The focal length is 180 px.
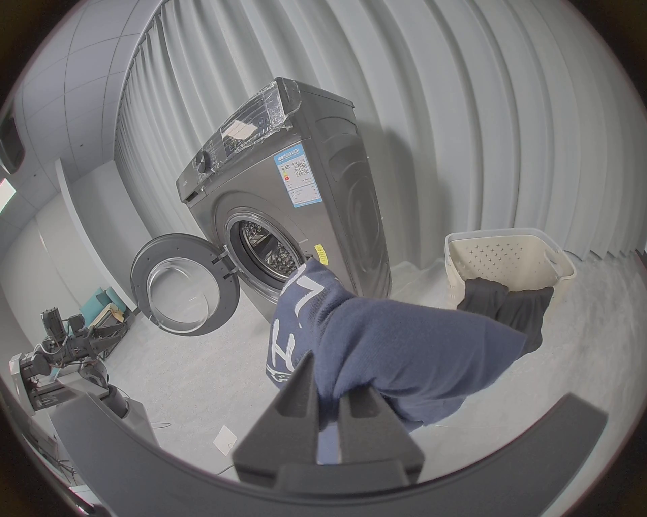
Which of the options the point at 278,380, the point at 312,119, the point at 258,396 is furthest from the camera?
the point at 258,396

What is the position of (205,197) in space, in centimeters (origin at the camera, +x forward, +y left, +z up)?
(46.7, 37.0, 18.9)

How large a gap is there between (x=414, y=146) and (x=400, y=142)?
67 millimetres

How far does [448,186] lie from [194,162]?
3.192 ft

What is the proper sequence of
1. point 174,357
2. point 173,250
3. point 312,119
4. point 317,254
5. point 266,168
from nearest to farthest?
point 312,119
point 266,168
point 317,254
point 173,250
point 174,357

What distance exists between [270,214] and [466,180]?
75.9 centimetres

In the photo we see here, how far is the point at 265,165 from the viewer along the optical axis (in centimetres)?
31.5

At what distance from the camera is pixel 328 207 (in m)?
0.326

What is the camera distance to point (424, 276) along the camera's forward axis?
85.5 cm

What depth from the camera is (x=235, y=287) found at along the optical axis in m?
0.660

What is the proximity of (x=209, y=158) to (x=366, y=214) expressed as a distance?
1.512ft

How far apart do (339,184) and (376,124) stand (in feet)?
1.734

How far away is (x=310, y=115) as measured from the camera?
26.7cm

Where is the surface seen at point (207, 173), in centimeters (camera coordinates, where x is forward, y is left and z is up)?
(38.6, 31.0, 22.6)

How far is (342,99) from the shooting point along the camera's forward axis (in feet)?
1.336

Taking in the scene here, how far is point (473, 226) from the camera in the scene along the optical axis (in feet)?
2.109

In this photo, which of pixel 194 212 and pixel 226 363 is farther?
pixel 226 363

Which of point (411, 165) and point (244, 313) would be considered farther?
point (244, 313)

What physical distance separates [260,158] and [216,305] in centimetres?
61.6

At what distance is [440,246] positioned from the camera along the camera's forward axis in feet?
2.756

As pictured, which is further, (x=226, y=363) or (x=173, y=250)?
(x=226, y=363)

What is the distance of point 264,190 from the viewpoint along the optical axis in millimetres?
357

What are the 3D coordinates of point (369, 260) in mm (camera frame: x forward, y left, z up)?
(514, -134, -6)
